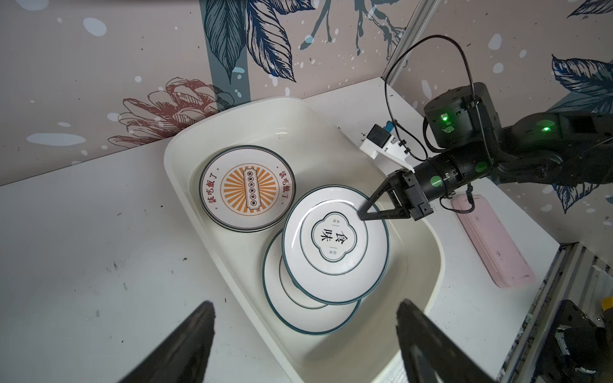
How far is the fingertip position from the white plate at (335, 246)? 28.7 cm
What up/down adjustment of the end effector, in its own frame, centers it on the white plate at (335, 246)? 16.5 cm down
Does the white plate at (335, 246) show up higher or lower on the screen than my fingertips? higher
